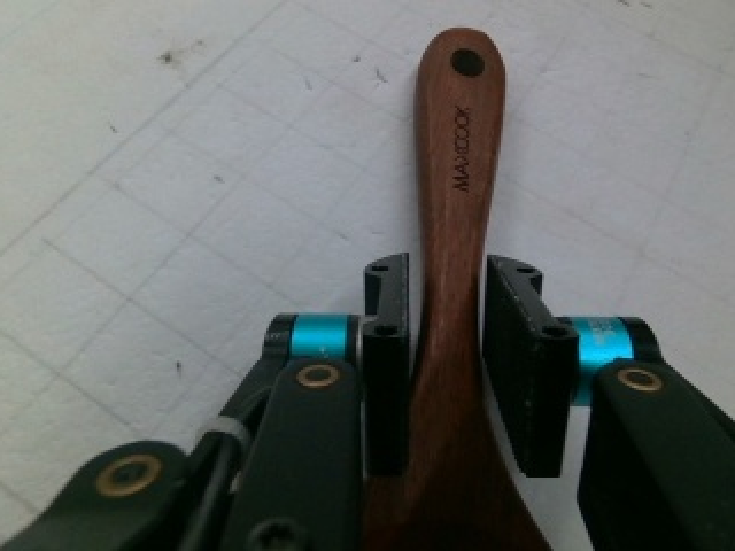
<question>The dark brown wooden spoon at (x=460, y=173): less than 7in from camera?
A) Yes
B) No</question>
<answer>A</answer>
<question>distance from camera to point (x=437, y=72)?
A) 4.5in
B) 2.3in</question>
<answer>A</answer>
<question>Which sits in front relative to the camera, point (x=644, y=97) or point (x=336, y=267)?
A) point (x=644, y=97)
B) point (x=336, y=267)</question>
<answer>B</answer>
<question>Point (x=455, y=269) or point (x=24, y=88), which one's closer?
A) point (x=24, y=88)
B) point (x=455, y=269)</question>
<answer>B</answer>
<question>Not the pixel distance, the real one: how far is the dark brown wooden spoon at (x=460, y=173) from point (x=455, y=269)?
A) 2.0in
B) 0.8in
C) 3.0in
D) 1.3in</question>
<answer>B</answer>
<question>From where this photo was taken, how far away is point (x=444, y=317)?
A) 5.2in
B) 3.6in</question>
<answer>B</answer>
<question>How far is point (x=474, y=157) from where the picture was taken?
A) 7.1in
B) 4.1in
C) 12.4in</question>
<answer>B</answer>
